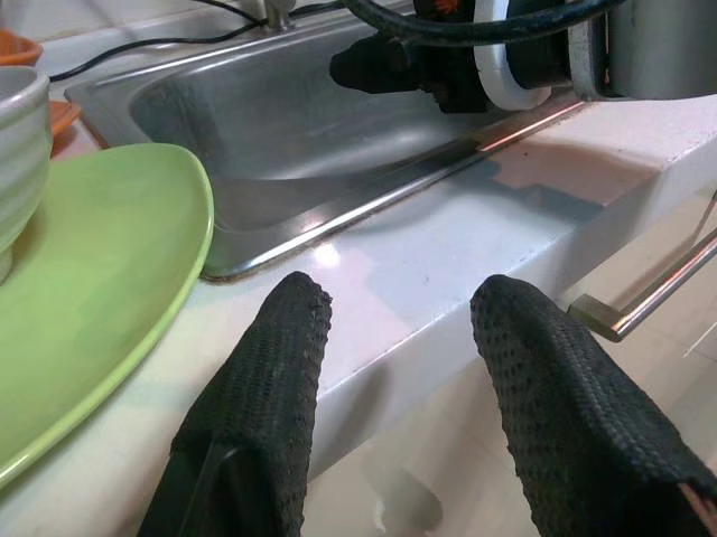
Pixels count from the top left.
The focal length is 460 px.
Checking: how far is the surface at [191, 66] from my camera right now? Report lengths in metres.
Close to 0.486 m.
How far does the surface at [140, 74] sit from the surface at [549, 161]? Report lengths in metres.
About 0.431 m apart.
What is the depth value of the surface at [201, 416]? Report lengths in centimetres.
6.4 cm from the camera.
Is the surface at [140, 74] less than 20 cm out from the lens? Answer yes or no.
No.
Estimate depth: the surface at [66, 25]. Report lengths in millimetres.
494 mm or so.
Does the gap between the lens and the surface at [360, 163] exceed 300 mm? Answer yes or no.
Yes.
